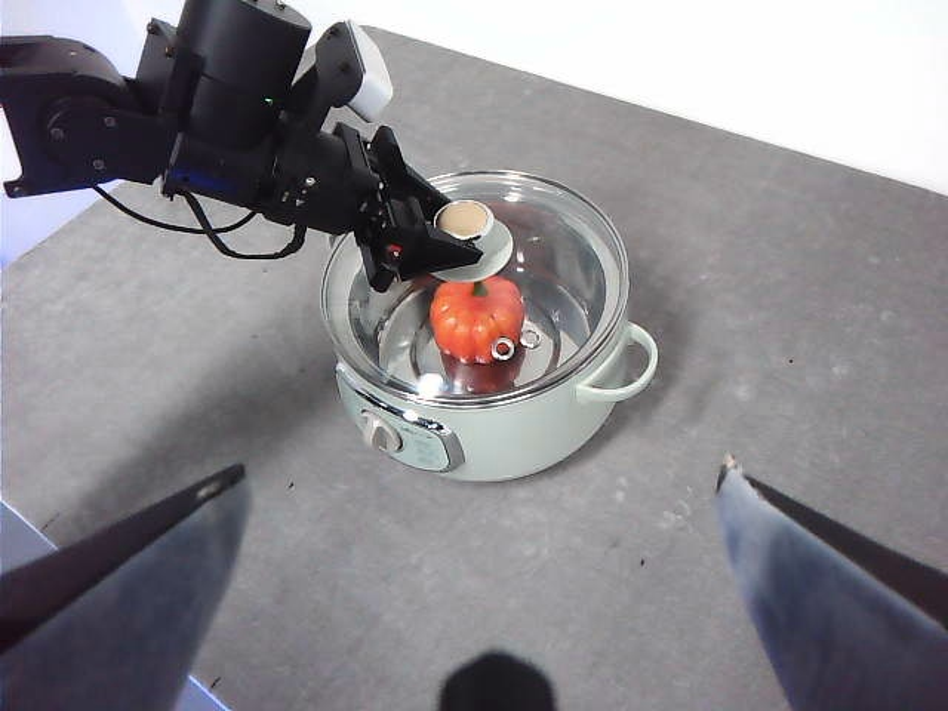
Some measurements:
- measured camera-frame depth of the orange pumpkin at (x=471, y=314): 0.53 m
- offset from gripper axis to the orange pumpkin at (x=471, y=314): Left: 0.01 m; down: 0.09 m
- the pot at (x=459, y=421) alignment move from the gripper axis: Left: 0.02 m; down: 0.14 m
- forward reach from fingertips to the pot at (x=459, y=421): 0.30 m
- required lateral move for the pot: Left
